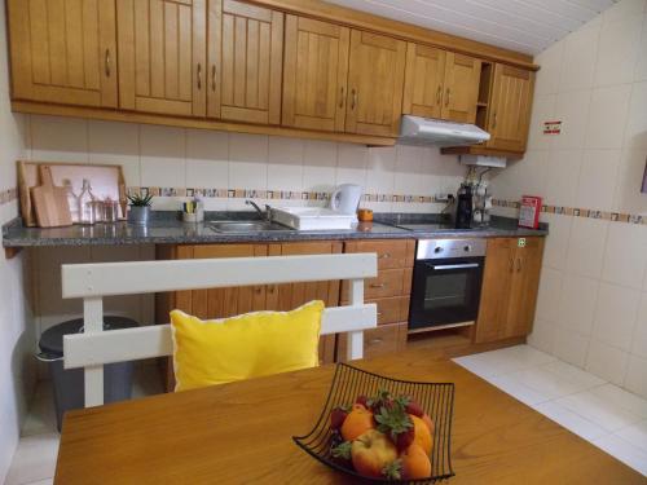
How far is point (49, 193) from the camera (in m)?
1.968
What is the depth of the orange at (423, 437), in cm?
64.4
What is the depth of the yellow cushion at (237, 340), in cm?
102.7
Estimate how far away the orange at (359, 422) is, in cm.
64.3
